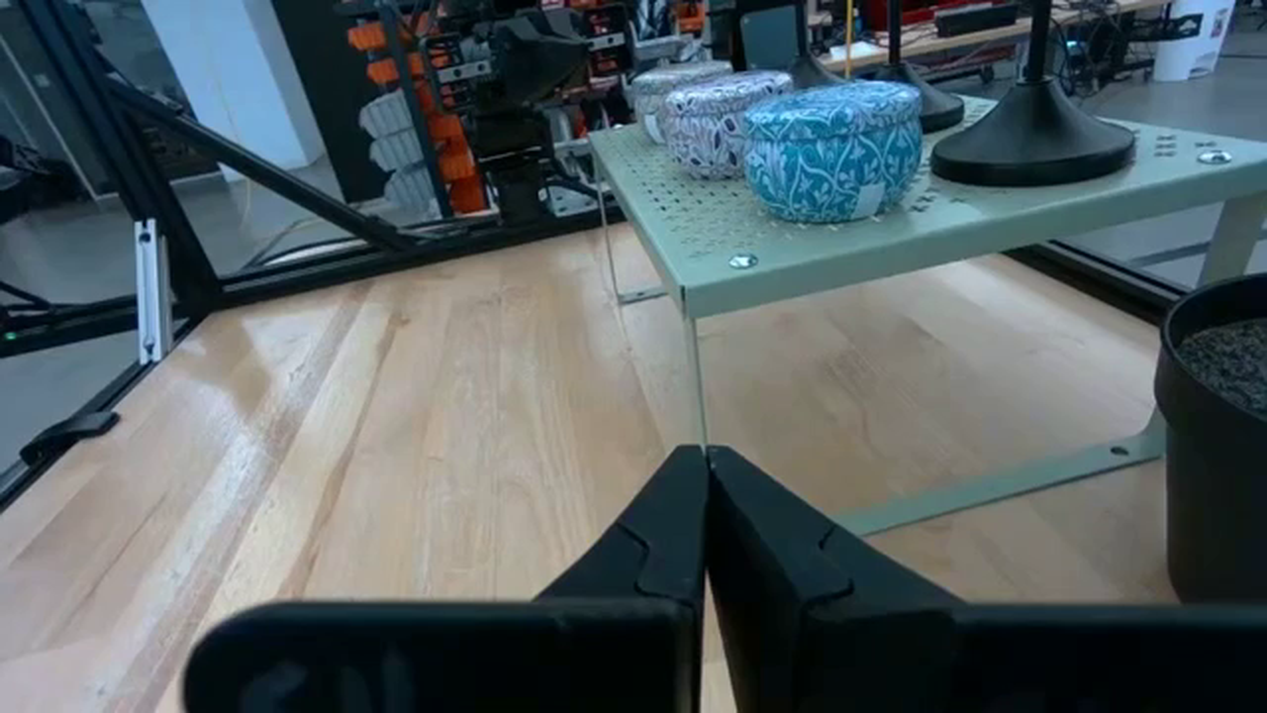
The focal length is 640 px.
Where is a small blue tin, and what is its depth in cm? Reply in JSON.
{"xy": [834, 135], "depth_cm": 20.4}
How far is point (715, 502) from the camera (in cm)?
8.6
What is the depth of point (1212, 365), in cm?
20.6
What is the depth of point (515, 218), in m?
0.719
